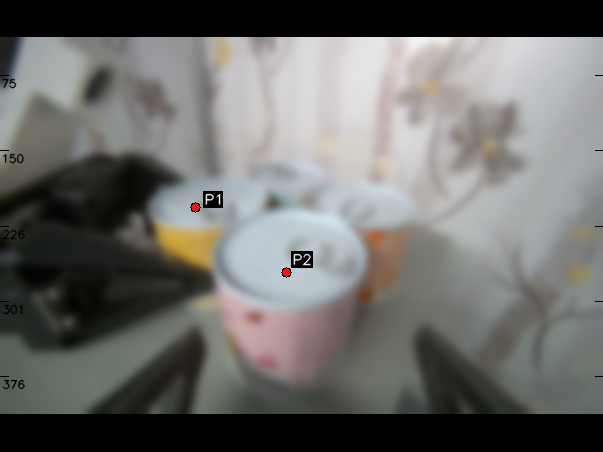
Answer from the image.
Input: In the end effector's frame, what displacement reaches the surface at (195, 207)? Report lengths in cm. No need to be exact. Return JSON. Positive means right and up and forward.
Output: {"right_cm": -7, "up_cm": 3, "forward_cm": 7}
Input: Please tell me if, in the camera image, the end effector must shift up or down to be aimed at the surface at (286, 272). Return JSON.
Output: {"value": "up"}
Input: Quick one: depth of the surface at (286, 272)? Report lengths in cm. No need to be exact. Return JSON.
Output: {"value_cm": 9}
